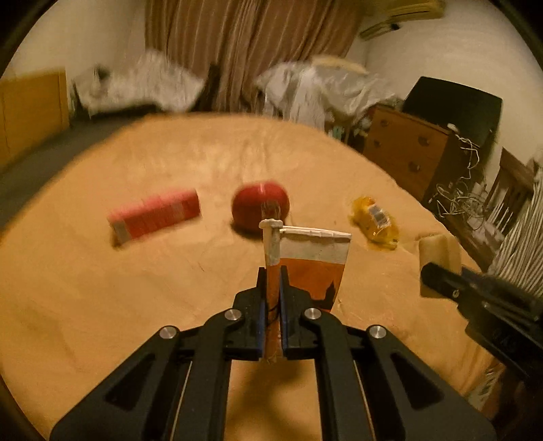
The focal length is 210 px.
The image puts the surface at column 414, row 117 at a depth of 40 inches.
Relative to the camera, the surface at column 401, row 260 sits at a depth of 11 inches.
Seen from the camera, the surface at column 424, row 348 lies at a depth of 6 inches.
The surface at column 225, row 280 has a depth from the camera of 9 inches.
From where the picture was taken, the surface at column 259, row 55 is about 69 inches away.
The surface at column 181, row 91 appears at a camera distance of 60 inches.
Taking depth into account, the surface at column 181, row 103 and the surface at column 401, row 260 are 77 inches apart.
The surface at column 181, row 103 is at a depth of 59 inches.
